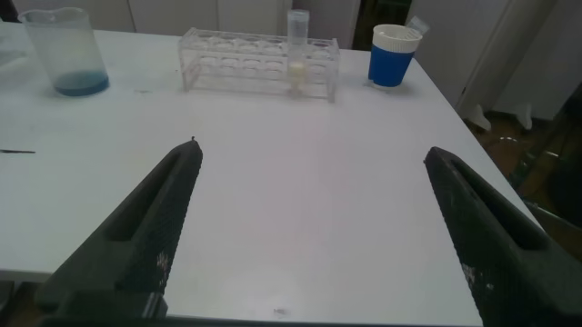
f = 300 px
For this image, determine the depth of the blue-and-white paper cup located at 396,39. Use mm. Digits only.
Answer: 450
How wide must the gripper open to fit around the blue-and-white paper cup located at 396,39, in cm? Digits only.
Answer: 6.2
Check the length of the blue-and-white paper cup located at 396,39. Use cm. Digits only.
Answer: 10.2
